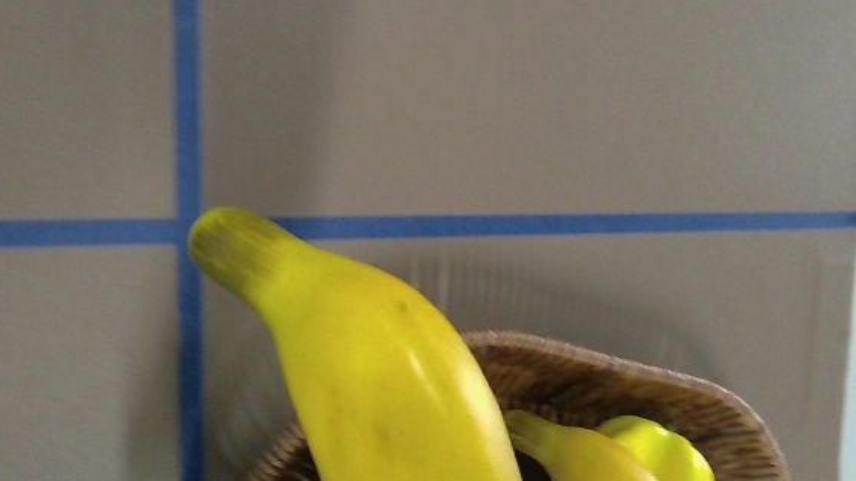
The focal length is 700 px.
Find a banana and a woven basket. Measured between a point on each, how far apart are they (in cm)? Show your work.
Banana: at (401, 417), depth ≈ 12.9 cm
Woven basket: at (573, 384), depth ≈ 31.8 cm
Difference in the image plane ≈ 9.8 cm
Depth difference = 31.8 - 12.9 = 18.9 cm
Total distance = sqrt(difference in the image plane^2 + depth difference^2) = sqrt(9.8^2 + 18.9^2) = 21.3 cm
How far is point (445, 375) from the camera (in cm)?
13.2
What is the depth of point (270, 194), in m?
0.29
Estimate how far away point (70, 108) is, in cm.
26.5
